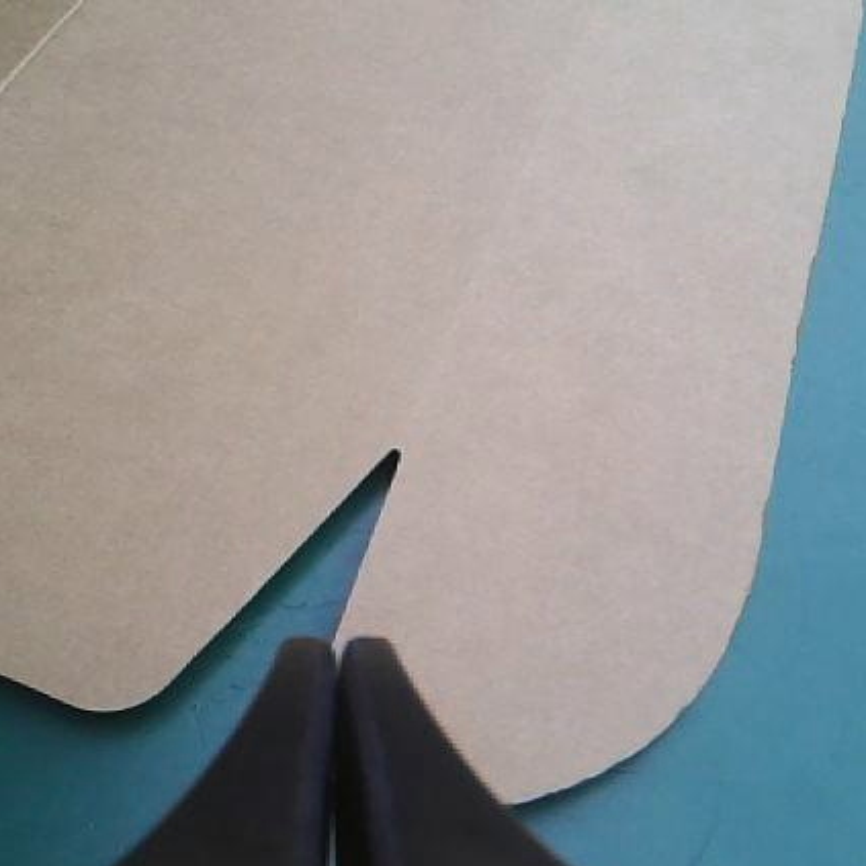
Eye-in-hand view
> Please say if the notch at 387,467 is on the left or right of the tool. Answer in a sentence.
In the photo, the notch at 387,467 is found to the right of the gripper.
> fingertips to the notch at 387,467, forward component along the tool axis only? Answer in a sentence.
The approach-axis offset between the TCP and the notch at 387,467 is 160 millimetres.
